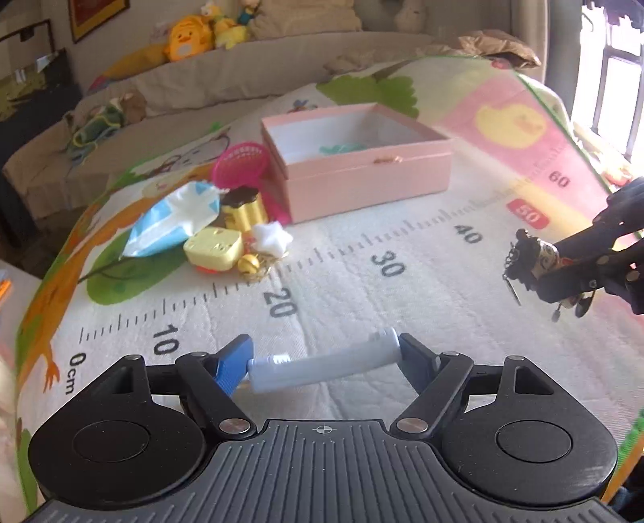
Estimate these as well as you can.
1. Depth difference? the spot at pixel (276, 78) vs. the mat near (402, 305).
Roughly 85.3 cm
2. How far away from the viewer does the white case near (322, 364) sit?
Roughly 13.3 cm
3. depth check: the spot at pixel (451, 58) beyond the spot at pixel (183, 504)? Yes or no?
Yes
